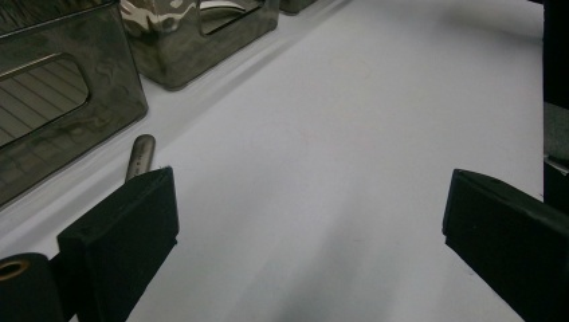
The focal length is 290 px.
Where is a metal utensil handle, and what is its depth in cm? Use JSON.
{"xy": [140, 156], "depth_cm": 18.0}
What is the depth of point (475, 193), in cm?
7.8
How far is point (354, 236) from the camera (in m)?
0.163
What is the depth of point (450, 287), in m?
0.149
